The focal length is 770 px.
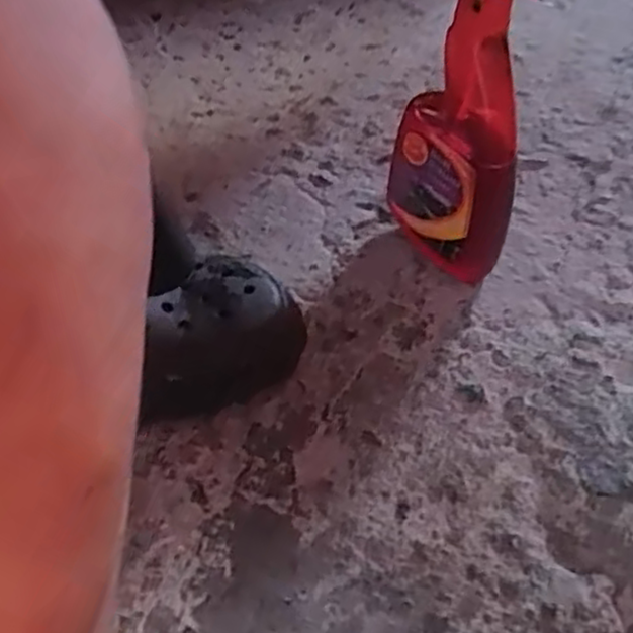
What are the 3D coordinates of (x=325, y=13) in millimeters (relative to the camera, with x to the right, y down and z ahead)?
(9, -305, 760)

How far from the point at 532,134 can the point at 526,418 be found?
268 mm

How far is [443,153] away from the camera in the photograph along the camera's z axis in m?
0.474

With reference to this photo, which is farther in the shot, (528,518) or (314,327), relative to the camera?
(314,327)

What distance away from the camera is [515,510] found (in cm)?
45.2

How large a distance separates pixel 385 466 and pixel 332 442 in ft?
0.118

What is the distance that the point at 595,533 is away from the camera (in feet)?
1.468

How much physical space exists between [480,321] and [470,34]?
19.5 centimetres

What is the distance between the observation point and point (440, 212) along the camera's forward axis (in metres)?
0.507

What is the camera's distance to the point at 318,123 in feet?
2.259

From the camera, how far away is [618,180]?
23.55 inches

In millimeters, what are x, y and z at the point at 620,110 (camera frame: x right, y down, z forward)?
(260, -176, 645)

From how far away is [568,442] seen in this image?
47.1 cm

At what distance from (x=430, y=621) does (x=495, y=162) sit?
26.4 centimetres

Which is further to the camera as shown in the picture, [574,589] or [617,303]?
[617,303]

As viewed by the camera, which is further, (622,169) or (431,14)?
(431,14)

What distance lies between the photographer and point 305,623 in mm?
422

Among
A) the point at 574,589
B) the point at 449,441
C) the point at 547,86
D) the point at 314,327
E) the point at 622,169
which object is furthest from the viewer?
the point at 547,86

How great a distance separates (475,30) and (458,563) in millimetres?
295

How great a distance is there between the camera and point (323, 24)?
0.755 m

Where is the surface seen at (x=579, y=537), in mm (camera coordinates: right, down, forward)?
(153, 128, 448)

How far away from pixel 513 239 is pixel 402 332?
0.392ft

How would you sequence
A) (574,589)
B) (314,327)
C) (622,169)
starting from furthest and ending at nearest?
(622,169)
(314,327)
(574,589)
